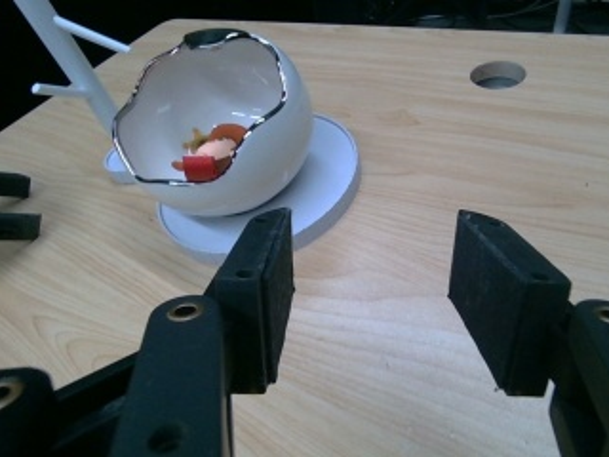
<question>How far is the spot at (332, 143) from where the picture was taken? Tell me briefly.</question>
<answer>The spot at (332, 143) sits 34.4 cm from the camera.</answer>
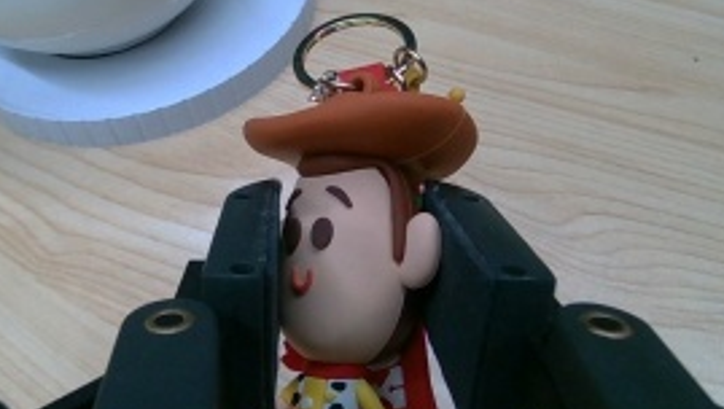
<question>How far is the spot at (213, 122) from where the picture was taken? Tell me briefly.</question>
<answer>The spot at (213, 122) sits 23.3 cm from the camera.</answer>
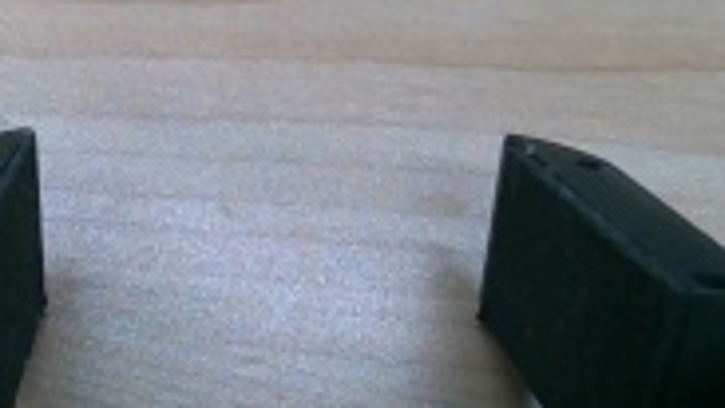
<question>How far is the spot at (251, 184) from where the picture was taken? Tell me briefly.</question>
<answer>The spot at (251, 184) sits 11.7 cm from the camera.</answer>
